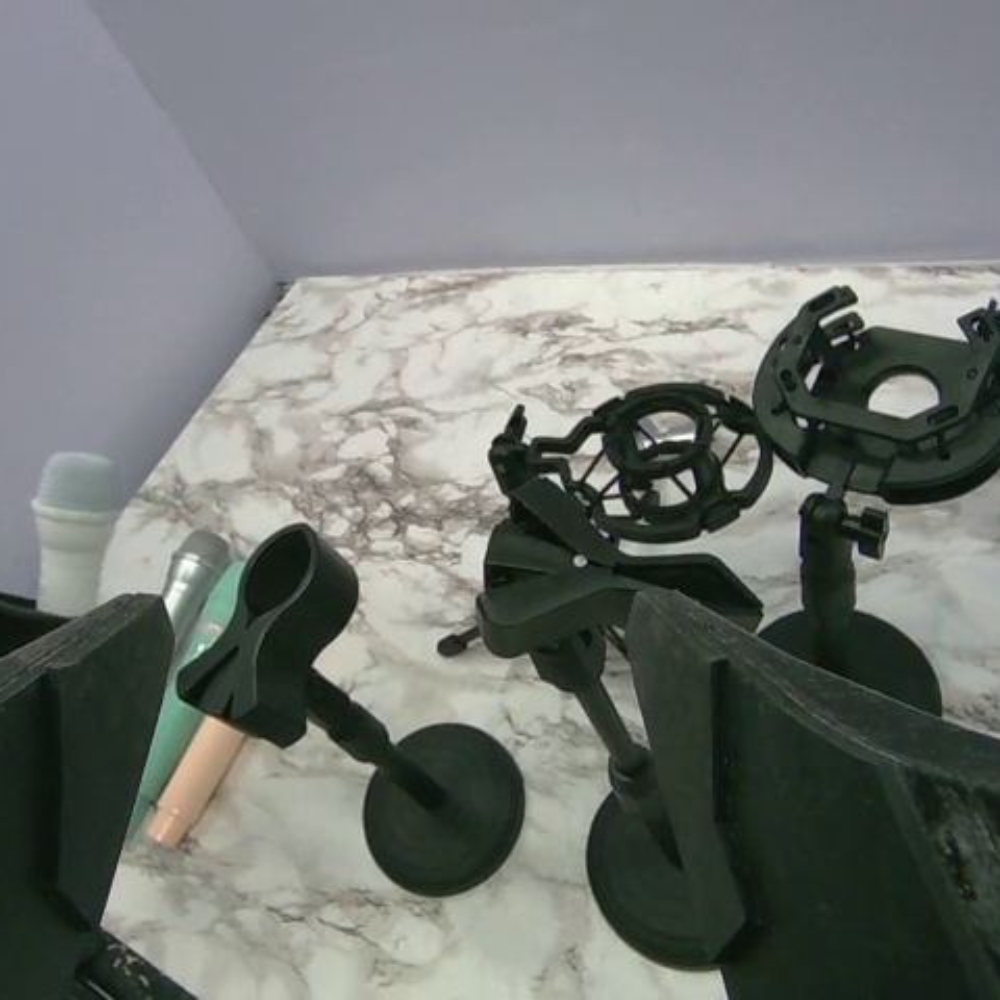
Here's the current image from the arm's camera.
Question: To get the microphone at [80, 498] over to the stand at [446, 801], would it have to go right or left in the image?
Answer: right

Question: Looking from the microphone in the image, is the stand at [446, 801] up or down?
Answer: down

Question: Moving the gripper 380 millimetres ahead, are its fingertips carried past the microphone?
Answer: Yes.

